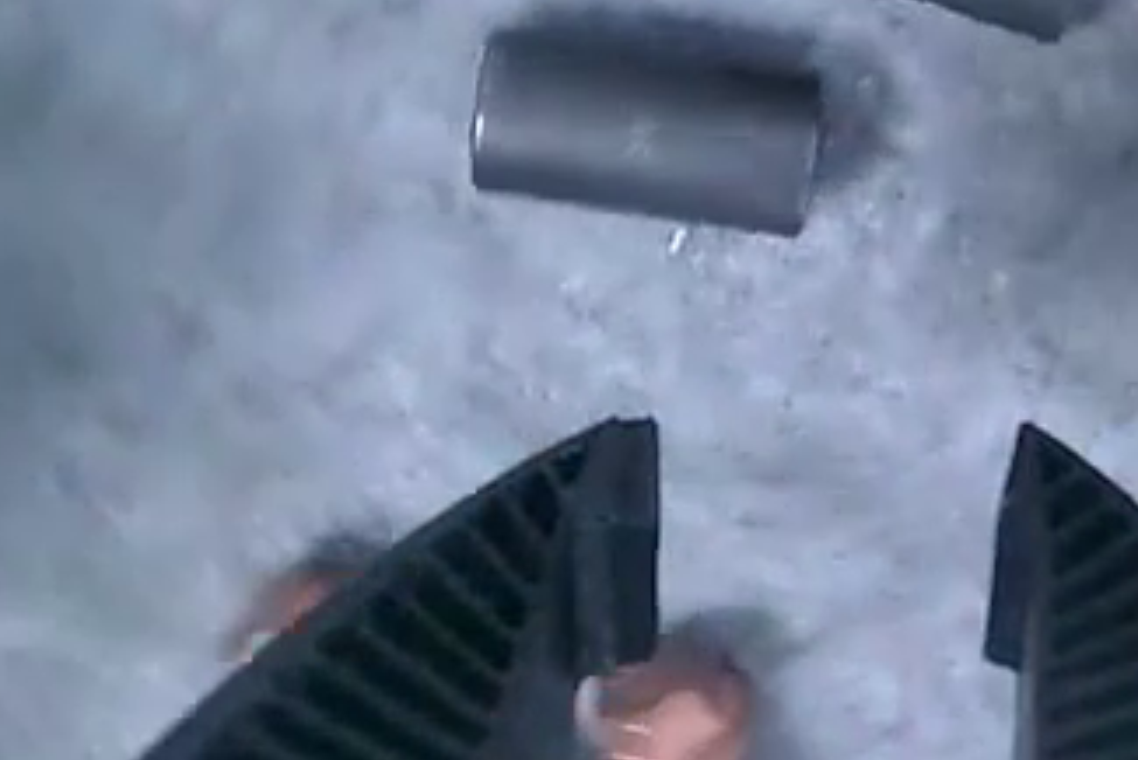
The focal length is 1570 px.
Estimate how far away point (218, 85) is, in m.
0.17
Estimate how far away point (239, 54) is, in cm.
17.0
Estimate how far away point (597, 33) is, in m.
0.17
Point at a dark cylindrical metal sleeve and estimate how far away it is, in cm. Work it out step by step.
Location: (590, 117)
Endpoints: (479, 102), (818, 156)
Span in the image = sqrt((818 - 479)^2 + (156 - 102)^2) = 343 px
Real span: about 3.4 cm
Depth = focal length * real span / span in the image = 1570 * 3.4 / 343 = 15.6 cm
